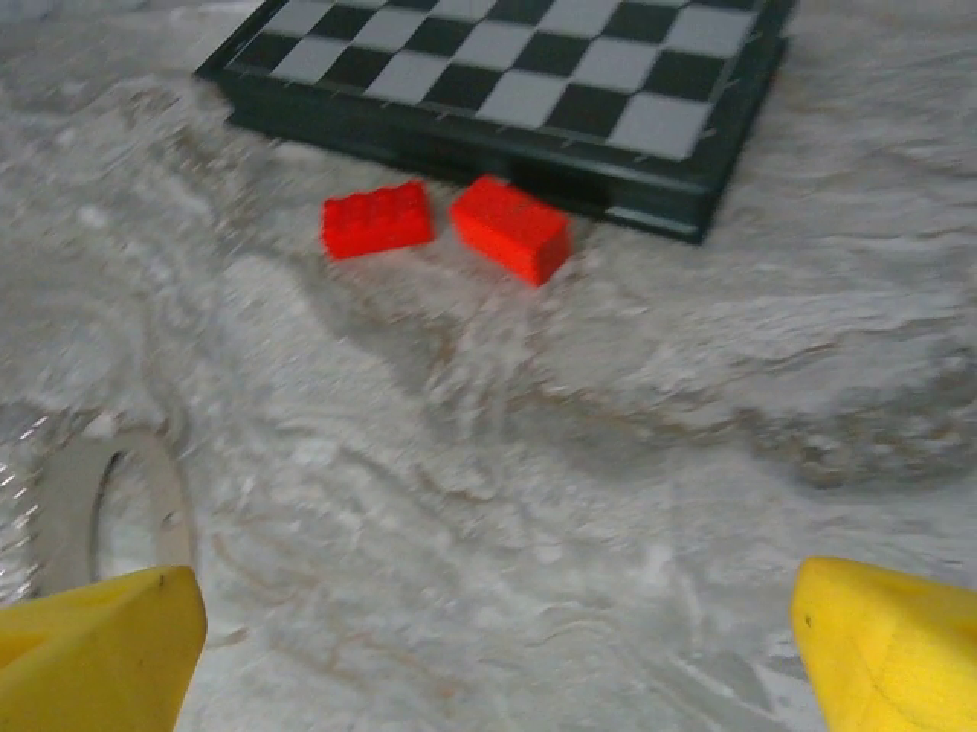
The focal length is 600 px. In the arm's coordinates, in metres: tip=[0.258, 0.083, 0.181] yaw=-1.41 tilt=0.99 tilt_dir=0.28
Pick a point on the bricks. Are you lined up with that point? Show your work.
Bricks: at (510, 229)
Where the gripper would land if lowered straight down: (574, 670)
Offset right in the image: about -0.012 m
Offset up in the image: about 0.202 m
Image right, in the arm's axes = (cos(yaw), sin(yaw)) = (cos(-1.41), sin(-1.41)) = (0.160, -0.987)
Image up, in the arm's axes = (-sin(yaw), cos(yaw)) = (0.987, 0.160)
Move = offset right * image right + offset up * image up = -0.012 * (0.160, -0.987) + 0.202 * (0.987, 0.160) = (0.197, 0.044) m
Target = tip + move = (0.258, 0.083) + (0.197, 0.044) = (0.455, 0.127) m
Distance to move = sqrt(0.197^2 + 0.044^2) = 0.202 m
Lined up (within 0.02 m)? 0.202 >= 0.02, so no
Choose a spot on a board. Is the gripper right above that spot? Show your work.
Board: at (521, 78)
Where the gripper would land if lowered straight down: (574, 670)
Offset right in the image: about 0.001 m
Offset up in the image: about 0.304 m
Image right, in the arm's axes = (cos(yaw), sin(yaw)) = (cos(-1.41), sin(-1.41)) = (0.160, -0.987)
Image up, in the arm's axes = (-sin(yaw), cos(yaw)) = (0.987, 0.160)
Move = offset right * image right + offset up * image up = 0.001 * (0.160, -0.987) + 0.304 * (0.987, 0.160) = (0.300, 0.048) m
Target = tip + move = (0.258, 0.083) + (0.300, 0.048) = (0.558, 0.131) m
Distance to move = sqrt(0.300^2 + 0.048^2) = 0.304 m
Lined up (within 0.02 m)? 0.304 >= 0.02, so no
